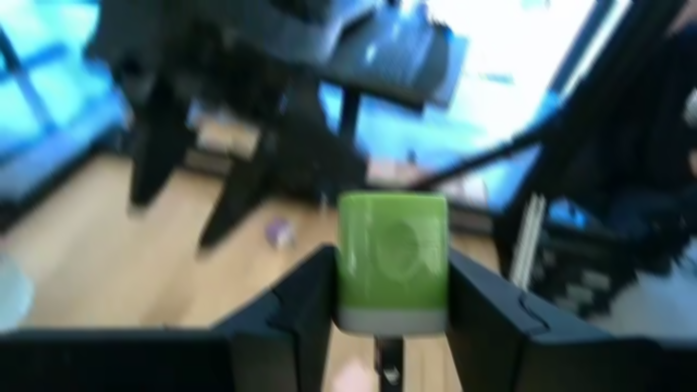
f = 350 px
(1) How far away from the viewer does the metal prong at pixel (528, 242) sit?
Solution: Somewhere near 52.5 centimetres.
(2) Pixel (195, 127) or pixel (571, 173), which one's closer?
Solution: Pixel (195, 127) is nearer.
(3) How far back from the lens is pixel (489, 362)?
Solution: Close to 7.0 centimetres.
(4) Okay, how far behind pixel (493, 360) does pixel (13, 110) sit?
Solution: 203.8 centimetres more distance.
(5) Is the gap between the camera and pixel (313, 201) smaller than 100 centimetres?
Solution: yep
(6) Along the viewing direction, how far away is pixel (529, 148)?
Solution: 47.2 centimetres, roughly.
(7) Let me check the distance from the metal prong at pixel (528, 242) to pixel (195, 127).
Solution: I get 48.0 centimetres.
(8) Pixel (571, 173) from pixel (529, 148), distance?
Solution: Close to 7.4 centimetres.
